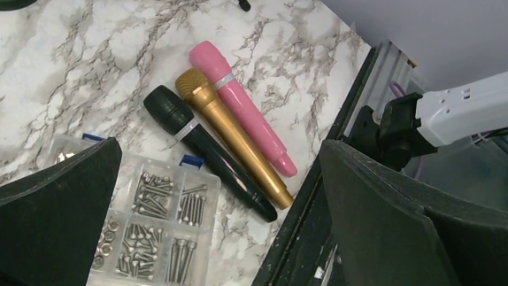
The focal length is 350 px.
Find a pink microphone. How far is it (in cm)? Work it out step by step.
Pixel: (205, 57)
Edge pixels: (196, 46), (296, 172)
Apparent span = √((296 − 196)² + (172 − 46)²) = 161 px
Actual span ≈ 23.3 cm
Depth = focal length × actual span ÷ apparent span = 350 × 23.3 ÷ 161 = 50.7 cm
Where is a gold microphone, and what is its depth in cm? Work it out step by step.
Pixel: (196, 90)
Edge pixels: (183, 73), (286, 207)
Apparent span = √((286 − 183)² + (207 − 73)²) = 169 px
Actual span ≈ 23.2 cm
Depth = focal length × actual span ÷ apparent span = 350 × 23.2 ÷ 169 = 48.0 cm
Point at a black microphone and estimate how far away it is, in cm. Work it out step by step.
Pixel: (165, 105)
Edge pixels: (150, 92), (276, 218)
Apparent span = √((276 − 150)² + (218 − 92)²) = 178 px
Actual span ≈ 23.6 cm
Depth = focal length × actual span ÷ apparent span = 350 × 23.6 ÷ 178 = 46.4 cm
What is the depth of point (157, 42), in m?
0.52
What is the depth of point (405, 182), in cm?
9.5
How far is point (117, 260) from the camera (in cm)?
37.8
